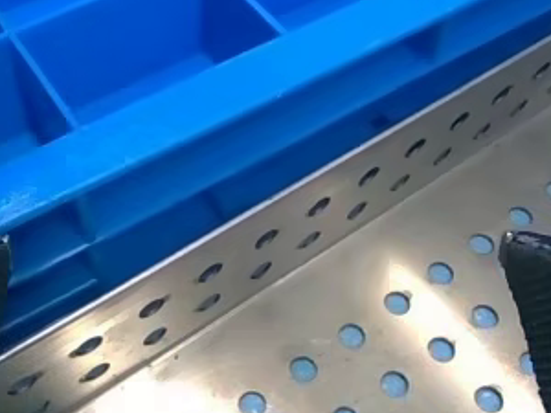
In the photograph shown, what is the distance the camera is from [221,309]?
18.2 cm

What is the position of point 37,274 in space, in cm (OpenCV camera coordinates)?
(-4.9, 1.4, 14.5)

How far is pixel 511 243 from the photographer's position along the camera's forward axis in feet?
0.35

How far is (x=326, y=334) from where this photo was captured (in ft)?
0.61

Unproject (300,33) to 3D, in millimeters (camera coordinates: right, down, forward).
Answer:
(5, -37, 157)

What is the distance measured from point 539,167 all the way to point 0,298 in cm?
17.2

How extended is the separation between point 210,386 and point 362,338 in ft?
0.13

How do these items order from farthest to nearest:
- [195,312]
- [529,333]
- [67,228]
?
[195,312], [67,228], [529,333]

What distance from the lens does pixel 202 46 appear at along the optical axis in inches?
8.65

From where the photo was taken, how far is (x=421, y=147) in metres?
0.19

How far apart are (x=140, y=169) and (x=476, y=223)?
106 mm

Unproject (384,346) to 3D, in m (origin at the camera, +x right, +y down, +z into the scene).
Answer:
(0.026, 0.034, 0.187)

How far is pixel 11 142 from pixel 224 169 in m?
0.07

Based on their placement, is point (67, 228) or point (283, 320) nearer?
point (67, 228)

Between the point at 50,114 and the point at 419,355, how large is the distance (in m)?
0.11

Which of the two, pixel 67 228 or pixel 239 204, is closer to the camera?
pixel 67 228

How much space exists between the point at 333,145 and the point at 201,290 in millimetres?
53

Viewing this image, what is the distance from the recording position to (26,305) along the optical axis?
0.505ft

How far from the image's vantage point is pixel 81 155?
0.13 metres

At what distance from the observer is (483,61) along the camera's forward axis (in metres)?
0.20

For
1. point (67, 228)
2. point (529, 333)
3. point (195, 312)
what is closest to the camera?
point (529, 333)

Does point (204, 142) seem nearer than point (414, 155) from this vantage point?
Yes

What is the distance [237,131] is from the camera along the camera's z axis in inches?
6.13
